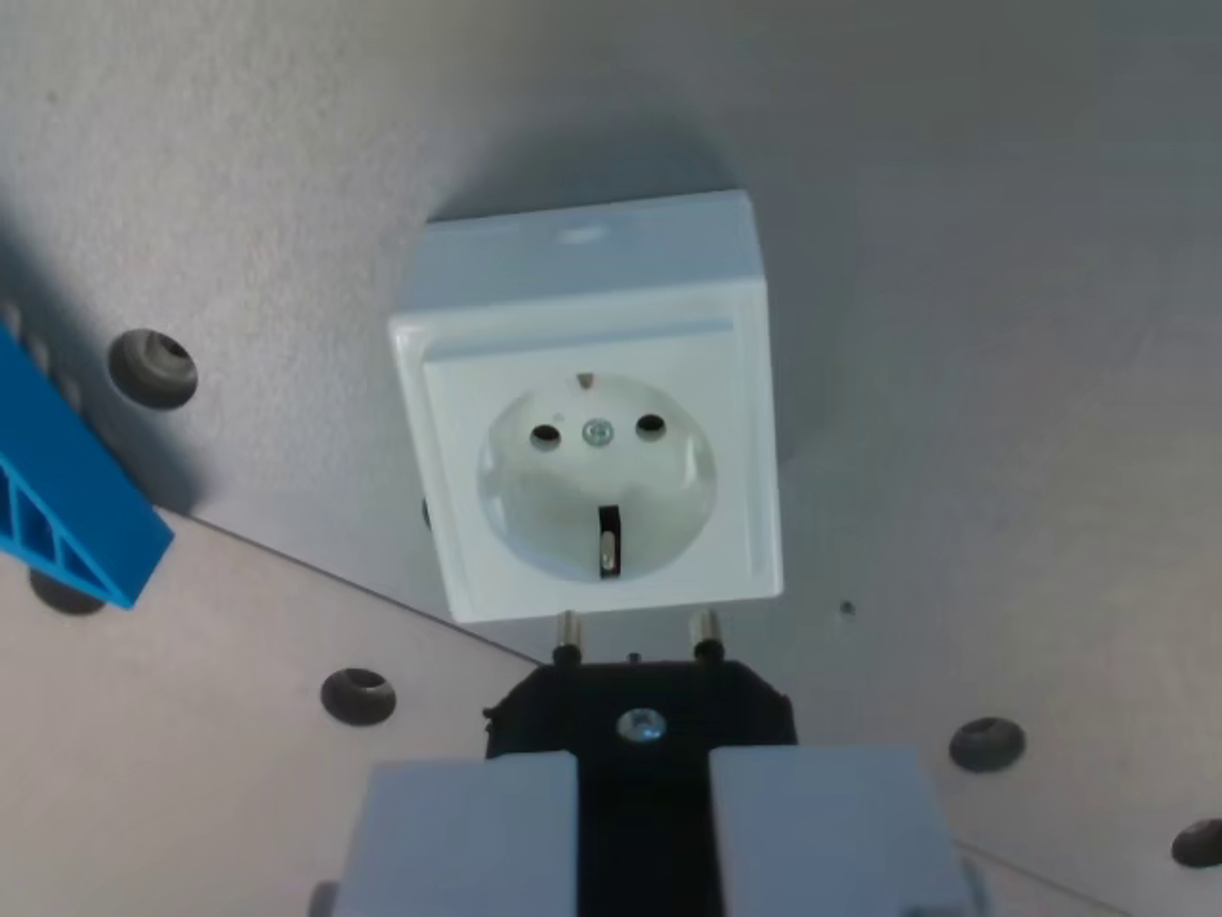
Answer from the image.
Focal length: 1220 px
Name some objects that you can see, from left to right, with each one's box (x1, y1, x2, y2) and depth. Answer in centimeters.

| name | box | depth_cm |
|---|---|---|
| blue plastic part | [0, 329, 174, 608] | 22.2 |
| white power socket | [390, 191, 783, 623] | 20.2 |

